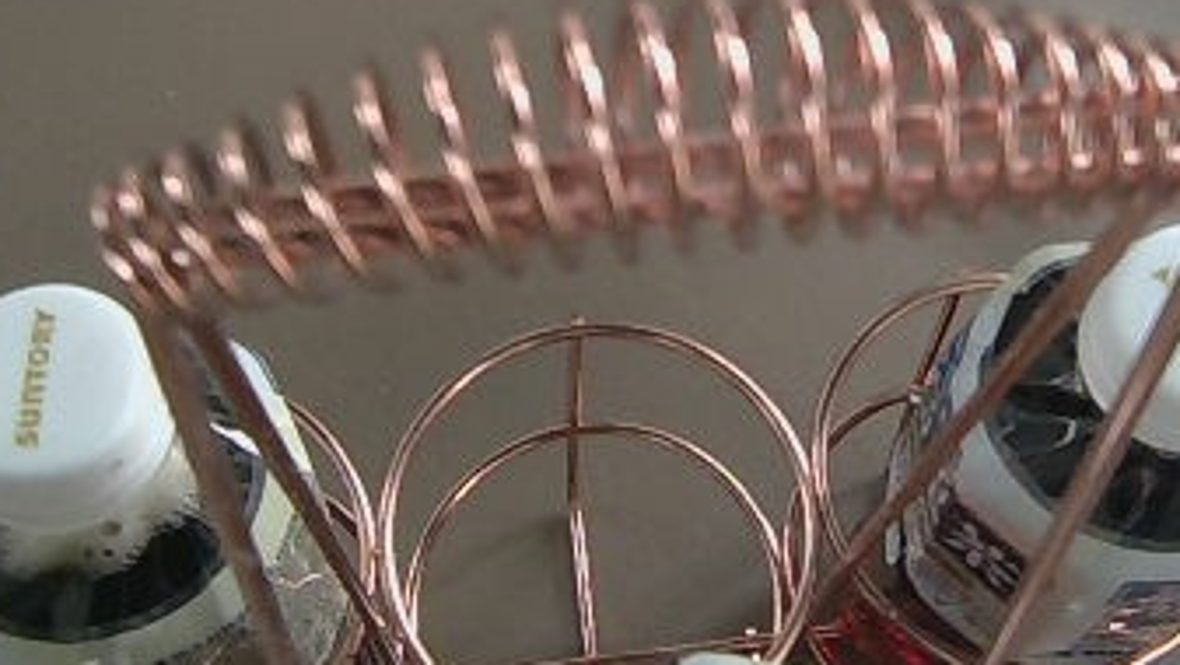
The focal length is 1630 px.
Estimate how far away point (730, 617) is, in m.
0.423
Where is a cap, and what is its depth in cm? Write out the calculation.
Pixel: (47, 414)
Edges: (4, 295), (85, 523)
Size in pixels = sqrt((85 - 4)^2 + (523 - 295)^2) = 242 px
Physical size ≈ 3.4 cm
Distance = focal length * physical size / size in pixels = 1630 * 3.4 / 242 = 22.9 cm
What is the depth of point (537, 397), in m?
0.452
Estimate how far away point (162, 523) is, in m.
0.241
